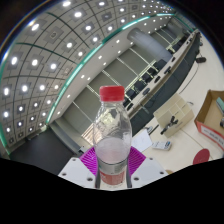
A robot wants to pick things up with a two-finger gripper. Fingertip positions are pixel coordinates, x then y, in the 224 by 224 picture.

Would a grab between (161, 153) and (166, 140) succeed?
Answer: No

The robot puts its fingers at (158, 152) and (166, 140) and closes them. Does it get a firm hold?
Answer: No

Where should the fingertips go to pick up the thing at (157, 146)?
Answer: [[157, 152], [159, 140]]

